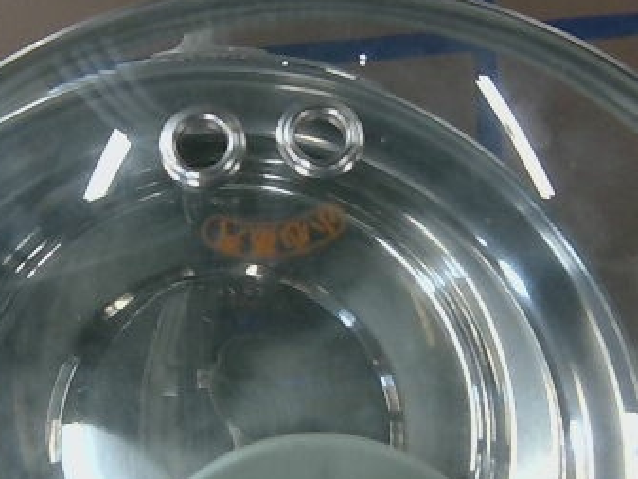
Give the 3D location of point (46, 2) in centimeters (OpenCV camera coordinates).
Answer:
(-11.3, -9.8, 36.3)

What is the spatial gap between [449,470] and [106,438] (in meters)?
0.094

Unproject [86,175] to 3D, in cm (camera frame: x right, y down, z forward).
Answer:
(-5.5, -1.5, 20.5)

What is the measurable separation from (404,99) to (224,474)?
0.317ft

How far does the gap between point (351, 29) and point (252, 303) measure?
0.251 ft

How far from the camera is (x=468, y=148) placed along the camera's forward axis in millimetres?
209

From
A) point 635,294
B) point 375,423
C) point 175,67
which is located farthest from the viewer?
point 375,423

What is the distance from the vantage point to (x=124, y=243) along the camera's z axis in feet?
0.718

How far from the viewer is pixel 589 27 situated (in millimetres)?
380

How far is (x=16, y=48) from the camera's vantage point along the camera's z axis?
0.361 meters

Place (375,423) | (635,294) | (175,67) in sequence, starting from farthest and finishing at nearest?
(375,423) > (635,294) > (175,67)

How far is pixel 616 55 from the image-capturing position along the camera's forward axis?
381mm

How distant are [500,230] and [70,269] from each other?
0.107 metres

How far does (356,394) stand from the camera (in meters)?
0.236

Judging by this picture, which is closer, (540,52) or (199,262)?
(540,52)

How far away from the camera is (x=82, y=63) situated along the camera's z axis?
0.625 feet

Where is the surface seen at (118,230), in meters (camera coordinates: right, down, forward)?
(-0.050, -0.002, 0.217)

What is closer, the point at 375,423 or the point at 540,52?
the point at 540,52

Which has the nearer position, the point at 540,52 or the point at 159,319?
the point at 540,52

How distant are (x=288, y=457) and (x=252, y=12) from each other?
0.097 m

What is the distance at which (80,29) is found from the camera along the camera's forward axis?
0.187 m

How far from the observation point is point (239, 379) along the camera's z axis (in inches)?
9.07

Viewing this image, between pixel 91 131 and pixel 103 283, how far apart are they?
4.2 cm
